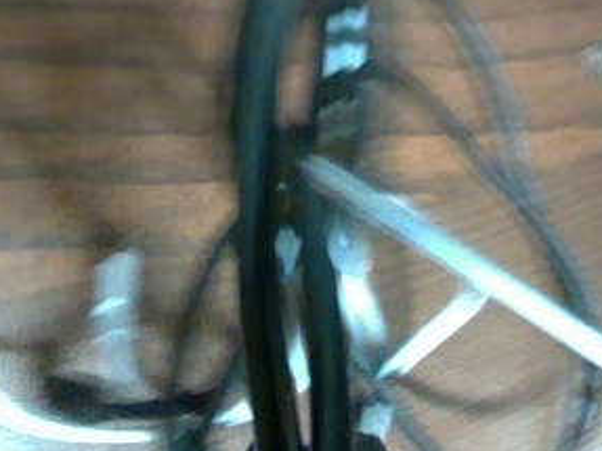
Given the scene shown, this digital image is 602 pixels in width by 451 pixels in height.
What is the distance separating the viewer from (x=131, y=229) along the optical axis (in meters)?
0.19

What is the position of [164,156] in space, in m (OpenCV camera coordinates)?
(-0.039, -0.020, 0.195)

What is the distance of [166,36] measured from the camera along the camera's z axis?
0.20 meters

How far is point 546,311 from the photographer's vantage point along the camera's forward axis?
0.28 metres

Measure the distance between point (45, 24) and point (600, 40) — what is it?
240 mm

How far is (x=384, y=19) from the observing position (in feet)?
0.78

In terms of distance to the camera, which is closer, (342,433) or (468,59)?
(342,433)

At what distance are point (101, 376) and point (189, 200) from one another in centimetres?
5.5

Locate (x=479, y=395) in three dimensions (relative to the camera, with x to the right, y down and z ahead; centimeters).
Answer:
(7.0, 6.7, 26.4)

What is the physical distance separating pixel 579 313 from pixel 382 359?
11.2 cm

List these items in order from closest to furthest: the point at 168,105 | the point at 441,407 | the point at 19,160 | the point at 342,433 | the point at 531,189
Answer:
the point at 342,433
the point at 19,160
the point at 168,105
the point at 441,407
the point at 531,189

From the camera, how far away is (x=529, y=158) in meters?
0.28

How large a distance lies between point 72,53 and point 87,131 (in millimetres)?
21

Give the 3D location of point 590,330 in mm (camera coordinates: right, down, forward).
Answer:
(130, 47, 302)

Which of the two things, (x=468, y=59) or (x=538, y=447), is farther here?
(x=538, y=447)

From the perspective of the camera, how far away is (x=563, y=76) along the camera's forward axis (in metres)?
0.29

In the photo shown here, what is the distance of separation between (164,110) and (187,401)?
85mm

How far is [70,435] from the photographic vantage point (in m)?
0.18

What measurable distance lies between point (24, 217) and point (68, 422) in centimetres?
5.6

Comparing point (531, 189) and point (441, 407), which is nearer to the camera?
point (441, 407)

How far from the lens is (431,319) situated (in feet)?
0.82

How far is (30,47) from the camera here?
0.577 feet

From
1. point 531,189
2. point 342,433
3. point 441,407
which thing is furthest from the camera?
point 531,189
